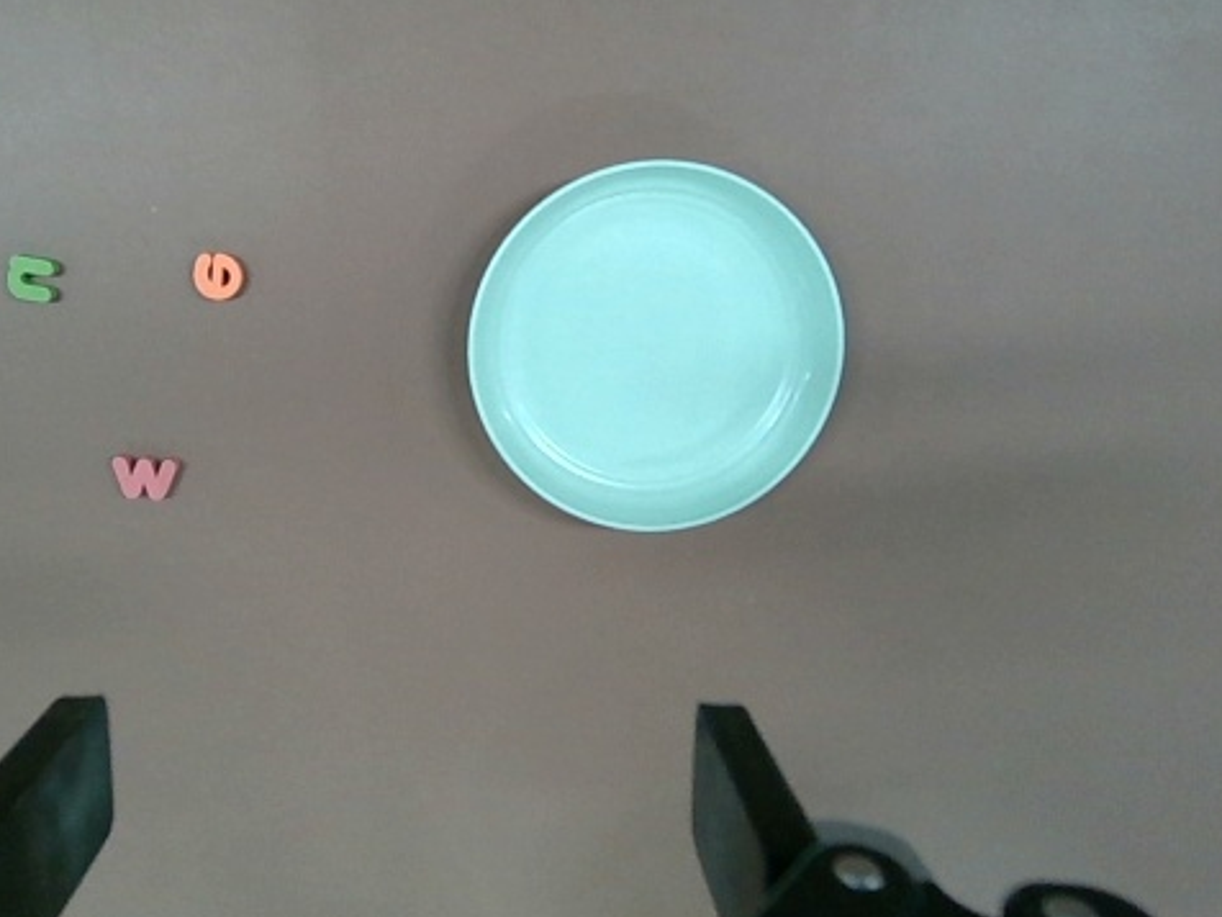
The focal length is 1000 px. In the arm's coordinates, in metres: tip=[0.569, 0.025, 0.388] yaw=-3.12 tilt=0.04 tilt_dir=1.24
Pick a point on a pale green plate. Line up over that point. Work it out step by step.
Pale green plate: at (661, 342)
Where the gripper would land: (458, 366)
Offset right in the picture ≈ 0.110 m
Offset up in the picture ≈ 0.014 m
Picture right, in the arm's axes = (cos(yaw), sin(yaw)) = (cos(-3.12), sin(-3.12)) = (-1.000, -0.022)
Picture up, in the arm's axes = (-sin(yaw), cos(yaw)) = (0.022, -1.000)
Move = offset right × picture right + offset up × picture up = 0.110 × (-1.000, -0.022) + 0.014 × (0.022, -1.000) = (-0.110, -0.016) m
Goal = tip + move = (0.569, 0.025) + (-0.110, -0.016) = (0.459, 0.009) m
Length of the move = √((-0.110)² + (-0.016)²) = 0.111 m
Lined up already (within 0.02 m)? 0.111 ≥ 0.02, so no
